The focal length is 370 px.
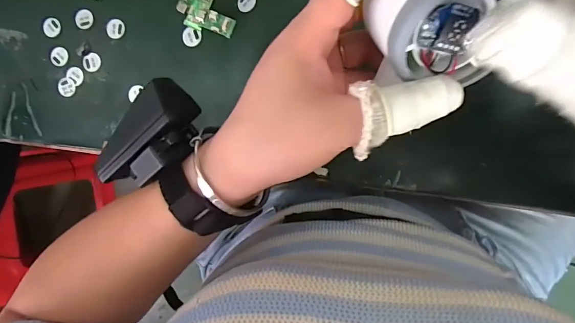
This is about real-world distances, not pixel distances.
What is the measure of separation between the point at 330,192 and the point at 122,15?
0.282m

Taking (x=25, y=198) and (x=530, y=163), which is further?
(x=25, y=198)

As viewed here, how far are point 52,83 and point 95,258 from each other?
0.195 metres

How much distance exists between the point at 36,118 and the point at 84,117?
52mm

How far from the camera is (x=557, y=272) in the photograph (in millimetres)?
441

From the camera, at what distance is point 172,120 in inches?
8.23

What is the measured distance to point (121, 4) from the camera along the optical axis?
335 millimetres

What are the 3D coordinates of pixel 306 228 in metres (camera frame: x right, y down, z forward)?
(0.017, 0.060, 0.329)

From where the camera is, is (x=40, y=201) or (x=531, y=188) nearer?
(x=531, y=188)

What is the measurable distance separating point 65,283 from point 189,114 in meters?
0.142

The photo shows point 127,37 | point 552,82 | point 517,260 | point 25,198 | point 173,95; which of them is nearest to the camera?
point 552,82

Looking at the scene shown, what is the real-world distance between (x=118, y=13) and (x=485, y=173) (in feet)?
1.163

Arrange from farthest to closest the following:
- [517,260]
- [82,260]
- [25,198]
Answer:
[25,198] > [517,260] > [82,260]

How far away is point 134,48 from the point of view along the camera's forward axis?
0.333 m

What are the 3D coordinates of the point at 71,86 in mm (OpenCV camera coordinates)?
(-201, -70, 344)

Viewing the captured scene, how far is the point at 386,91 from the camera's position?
173 mm

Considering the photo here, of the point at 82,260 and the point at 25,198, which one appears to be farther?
the point at 25,198

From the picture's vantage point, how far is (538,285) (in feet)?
1.441

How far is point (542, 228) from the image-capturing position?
42.8 cm

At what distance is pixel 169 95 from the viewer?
0.211 m

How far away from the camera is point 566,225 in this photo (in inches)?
16.87

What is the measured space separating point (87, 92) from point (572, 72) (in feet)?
1.172

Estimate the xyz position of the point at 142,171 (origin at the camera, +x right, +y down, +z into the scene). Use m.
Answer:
(-0.084, 0.006, 0.215)
